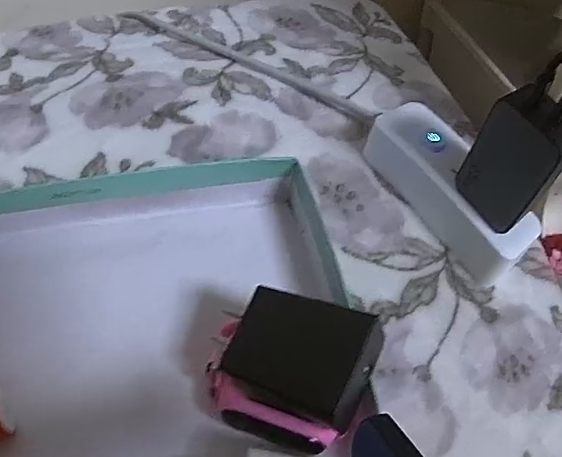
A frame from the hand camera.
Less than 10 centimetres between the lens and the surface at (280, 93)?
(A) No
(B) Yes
(A)
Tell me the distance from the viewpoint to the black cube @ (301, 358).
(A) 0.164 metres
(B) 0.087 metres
(A)
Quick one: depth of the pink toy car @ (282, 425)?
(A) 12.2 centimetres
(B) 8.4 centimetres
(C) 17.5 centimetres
(C)
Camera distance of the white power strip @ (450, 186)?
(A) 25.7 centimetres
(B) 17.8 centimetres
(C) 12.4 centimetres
(A)
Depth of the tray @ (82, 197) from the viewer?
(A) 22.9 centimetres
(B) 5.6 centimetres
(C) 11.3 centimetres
(A)
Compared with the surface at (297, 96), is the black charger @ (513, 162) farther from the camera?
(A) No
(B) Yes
(A)
